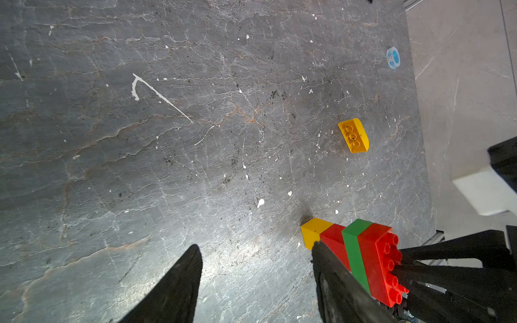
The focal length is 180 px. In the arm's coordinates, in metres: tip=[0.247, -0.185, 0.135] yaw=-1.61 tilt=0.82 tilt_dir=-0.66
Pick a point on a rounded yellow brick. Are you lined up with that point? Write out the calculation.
Rounded yellow brick: at (353, 136)
Spot straight below the gripper: (199, 221)
Offset right in the picture ≈ 0.273 m
Offset up in the picture ≈ 0.121 m
Picture right, in the arm's axes = (cos(yaw), sin(yaw)) = (cos(-1.61), sin(-1.61)) = (-0.039, -0.999)
Picture up, in the arm's axes = (-sin(yaw), cos(yaw)) = (0.999, -0.039)
Move = offset right × picture right + offset up × picture up = 0.273 × (-0.039, -0.999) + 0.121 × (0.999, -0.039) = (0.110, -0.277) m
New position = tip + move = (0.247, -0.185) + (0.110, -0.277) = (0.357, -0.462) m
Length of the move = √(0.110² + (-0.277)²) = 0.298 m
Lined up (within 0.02 m)? 0.298 ≥ 0.02, so no
